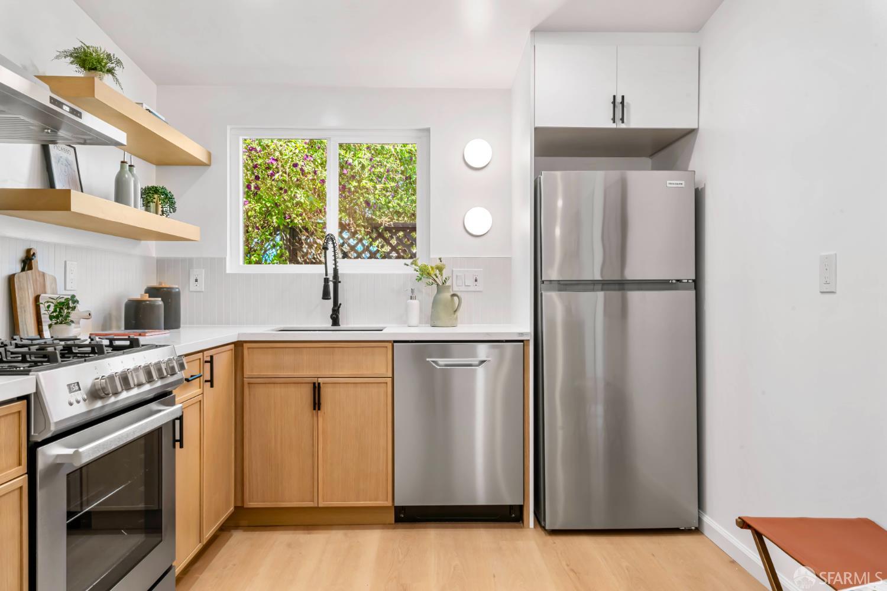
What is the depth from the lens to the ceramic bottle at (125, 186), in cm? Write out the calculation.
Opposite edges: (124, 160), (124, 205)
True size across the line of sight ≈ 20.6 cm
Size in pixels = 205 - 160 = 45 px
Focal length ≈ 620 px
Depth = focal length × true size / size in pixels = 620 × 20.6 / 45 = 283.8 cm
